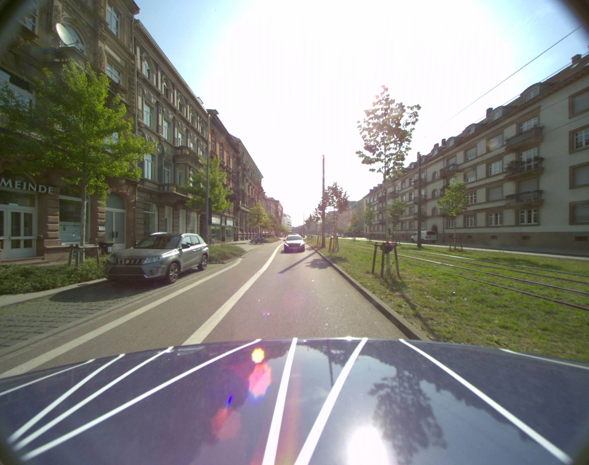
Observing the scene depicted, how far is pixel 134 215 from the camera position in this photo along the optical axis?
14423mm

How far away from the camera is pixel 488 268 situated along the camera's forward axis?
386 inches

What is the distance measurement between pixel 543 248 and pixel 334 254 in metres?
20.9

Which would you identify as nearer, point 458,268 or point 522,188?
point 458,268

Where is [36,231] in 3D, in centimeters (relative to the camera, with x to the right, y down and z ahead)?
(-1179, -18, 941)

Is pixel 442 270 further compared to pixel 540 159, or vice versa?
pixel 540 159

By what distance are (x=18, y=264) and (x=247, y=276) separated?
31.2 ft

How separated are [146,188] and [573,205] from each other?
35863 mm

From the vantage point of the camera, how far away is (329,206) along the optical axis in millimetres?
16478

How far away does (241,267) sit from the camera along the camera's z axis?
10.8m

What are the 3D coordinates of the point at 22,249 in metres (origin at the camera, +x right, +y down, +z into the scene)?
(-11.79, 0.65, 8.94)

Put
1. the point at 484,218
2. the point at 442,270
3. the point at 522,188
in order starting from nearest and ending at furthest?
the point at 442,270
the point at 522,188
the point at 484,218

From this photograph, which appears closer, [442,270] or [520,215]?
[442,270]

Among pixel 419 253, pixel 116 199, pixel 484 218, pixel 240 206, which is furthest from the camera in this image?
pixel 240 206

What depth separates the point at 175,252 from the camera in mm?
7070

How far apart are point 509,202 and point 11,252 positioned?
129 ft

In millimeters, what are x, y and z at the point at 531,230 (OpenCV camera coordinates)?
(24451, -428, 21423)

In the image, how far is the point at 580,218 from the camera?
17812mm

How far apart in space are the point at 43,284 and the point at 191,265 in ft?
11.9

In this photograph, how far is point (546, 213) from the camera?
66.0ft

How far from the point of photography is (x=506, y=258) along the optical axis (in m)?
12.5

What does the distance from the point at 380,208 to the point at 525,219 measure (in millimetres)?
38216

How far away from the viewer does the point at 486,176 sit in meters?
26.6
